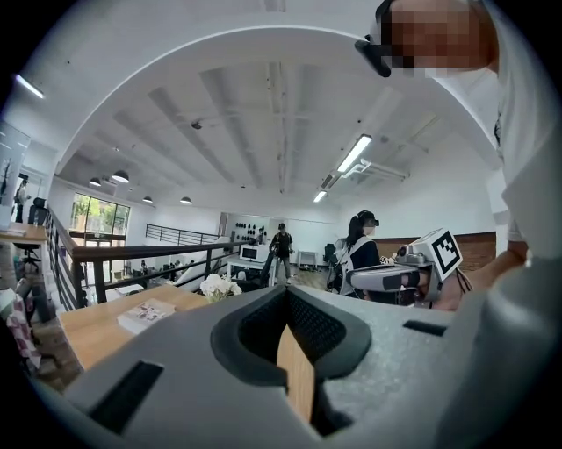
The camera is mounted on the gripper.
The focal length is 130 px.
the flowers near x=219, y=285 camera distance - 0.44 meters
depth of the surface at x=282, y=181 - 4.87 meters
the surface at x=381, y=157 camera distance - 2.51 meters
nearer to lens (the surface at x=250, y=175 / the surface at x=319, y=230) - the surface at x=250, y=175
estimated depth of the surface at x=183, y=238 - 6.09 meters
